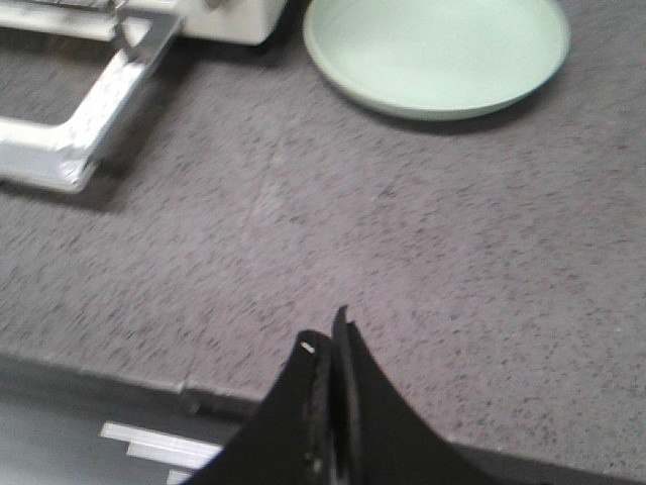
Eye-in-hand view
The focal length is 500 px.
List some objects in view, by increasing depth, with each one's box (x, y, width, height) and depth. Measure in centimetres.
1. white toaster oven: [0, 0, 288, 193]; 30.0 cm
2. light green plate: [304, 0, 265, 120]; 40.0 cm

